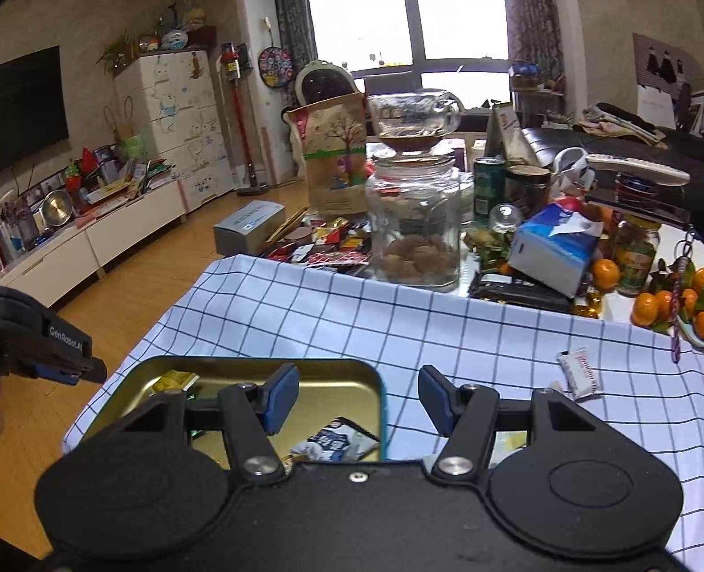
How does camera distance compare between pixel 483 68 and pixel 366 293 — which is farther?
pixel 483 68

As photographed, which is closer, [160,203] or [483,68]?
[160,203]

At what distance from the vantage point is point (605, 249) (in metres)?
0.42

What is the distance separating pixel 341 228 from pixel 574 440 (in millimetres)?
527

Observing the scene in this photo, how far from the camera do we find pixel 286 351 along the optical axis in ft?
1.23

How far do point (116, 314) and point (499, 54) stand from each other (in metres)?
3.04

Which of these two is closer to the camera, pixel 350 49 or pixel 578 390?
pixel 578 390

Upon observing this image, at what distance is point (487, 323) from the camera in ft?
1.11

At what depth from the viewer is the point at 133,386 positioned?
33.3cm

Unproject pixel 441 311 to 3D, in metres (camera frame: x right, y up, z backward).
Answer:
(0.099, -0.028, -0.359)

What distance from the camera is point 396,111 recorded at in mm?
352

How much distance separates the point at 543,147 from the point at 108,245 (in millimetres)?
2187

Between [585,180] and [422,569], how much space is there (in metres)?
0.83

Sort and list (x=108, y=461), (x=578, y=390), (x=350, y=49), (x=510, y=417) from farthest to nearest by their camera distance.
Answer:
1. (x=350, y=49)
2. (x=578, y=390)
3. (x=510, y=417)
4. (x=108, y=461)

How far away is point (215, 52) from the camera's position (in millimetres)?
1947

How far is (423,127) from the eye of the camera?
0.35 metres

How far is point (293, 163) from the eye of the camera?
8.204ft

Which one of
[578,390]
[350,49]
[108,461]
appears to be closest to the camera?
[108,461]

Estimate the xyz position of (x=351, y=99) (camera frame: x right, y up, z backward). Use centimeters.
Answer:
(-0.3, 35.6, -56.4)

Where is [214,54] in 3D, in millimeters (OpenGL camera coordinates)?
(-1083, 1804, -1957)

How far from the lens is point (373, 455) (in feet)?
0.84

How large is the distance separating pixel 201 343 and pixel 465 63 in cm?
276.7

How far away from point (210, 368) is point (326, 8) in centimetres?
308.2
